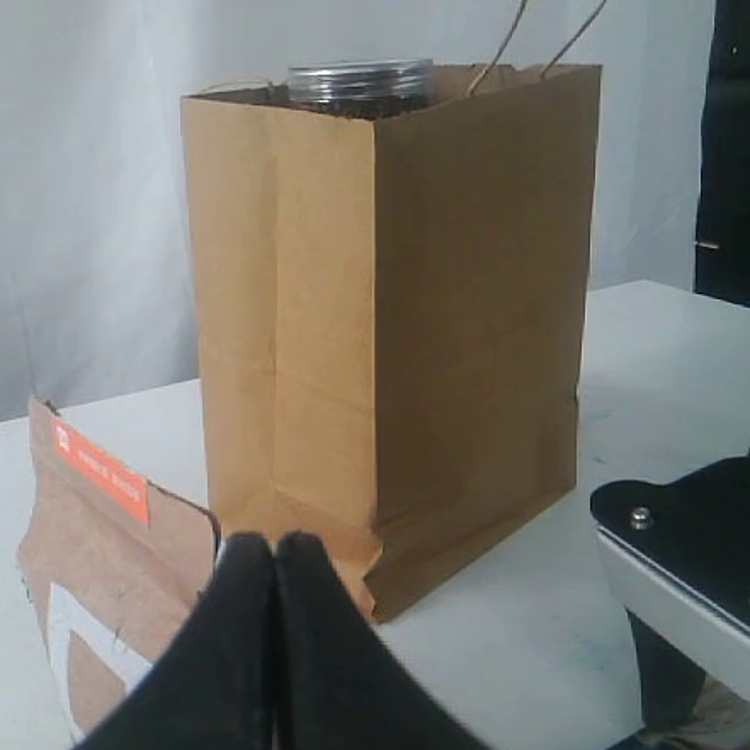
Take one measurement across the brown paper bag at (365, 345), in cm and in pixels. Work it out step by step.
True size ≈ 22.6 cm
Edge pixels: (201, 357), (581, 331)
Apparent size = √((581 - 201)² + (357 - 331)²) = 381 px
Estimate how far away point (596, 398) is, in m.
0.709
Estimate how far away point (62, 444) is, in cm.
29.5
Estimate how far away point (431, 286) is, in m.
0.371
